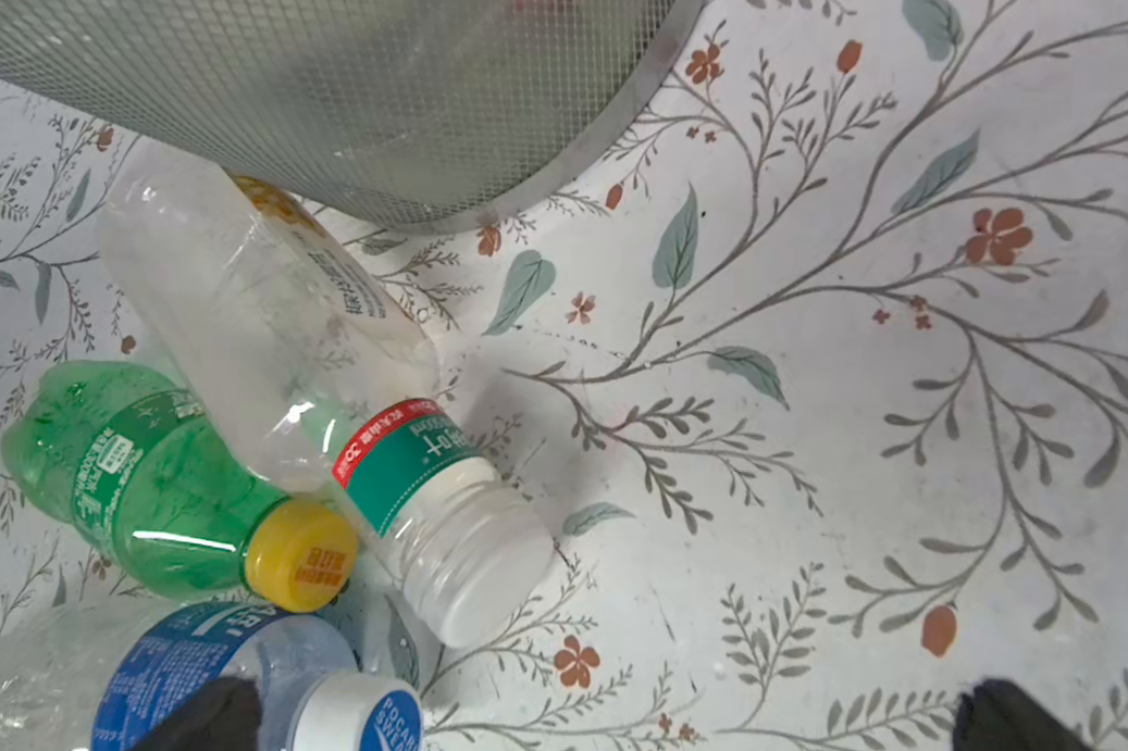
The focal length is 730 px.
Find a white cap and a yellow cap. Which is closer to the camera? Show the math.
White cap: pixel (363, 724), depth ≈ 19.8 cm
Yellow cap: pixel (306, 543), depth ≈ 22.8 cm
Compare the depths: 19.8 < 22.8
Closer: white cap
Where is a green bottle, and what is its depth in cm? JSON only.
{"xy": [116, 457], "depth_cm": 24.6}
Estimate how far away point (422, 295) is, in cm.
28.1
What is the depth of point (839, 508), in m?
0.195
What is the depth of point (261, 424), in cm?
21.7
